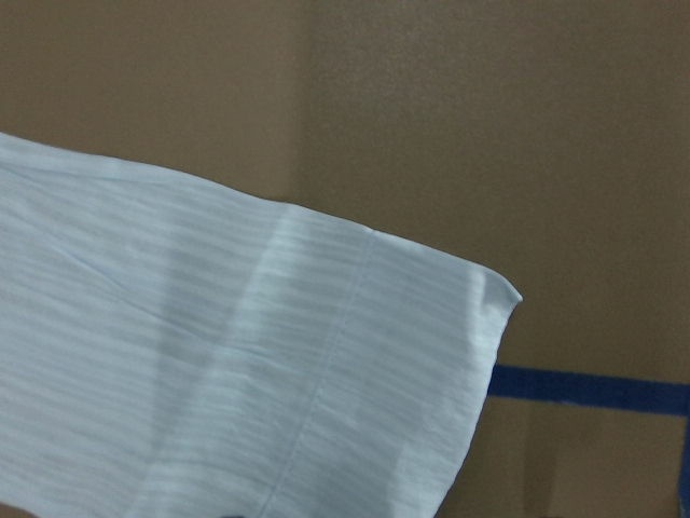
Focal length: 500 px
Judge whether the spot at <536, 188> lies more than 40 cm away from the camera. no
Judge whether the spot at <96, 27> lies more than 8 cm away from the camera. yes
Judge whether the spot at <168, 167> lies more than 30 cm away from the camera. no
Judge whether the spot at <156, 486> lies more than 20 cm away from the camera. no
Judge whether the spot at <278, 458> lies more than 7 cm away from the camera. yes
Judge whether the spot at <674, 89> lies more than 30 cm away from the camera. no
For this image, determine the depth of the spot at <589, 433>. Along the camera's viewing axis, the spot at <589, 433> is 15.4 cm out.
